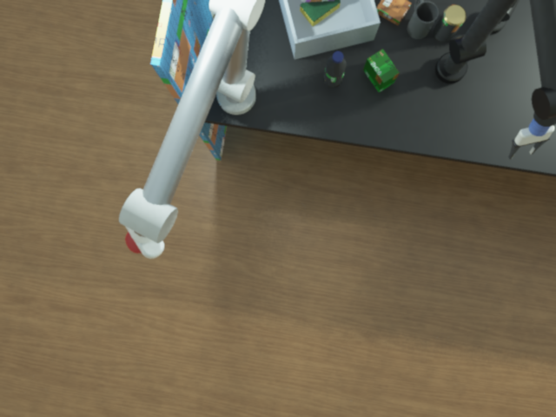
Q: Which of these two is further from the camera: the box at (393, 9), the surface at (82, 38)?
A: surface at (82, 38)
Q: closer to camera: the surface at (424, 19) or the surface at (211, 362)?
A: surface at (424, 19)
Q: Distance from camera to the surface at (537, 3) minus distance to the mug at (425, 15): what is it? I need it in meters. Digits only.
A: -0.57
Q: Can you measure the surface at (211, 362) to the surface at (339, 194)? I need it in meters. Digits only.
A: 0.88
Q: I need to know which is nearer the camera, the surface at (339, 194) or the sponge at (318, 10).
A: sponge at (318, 10)
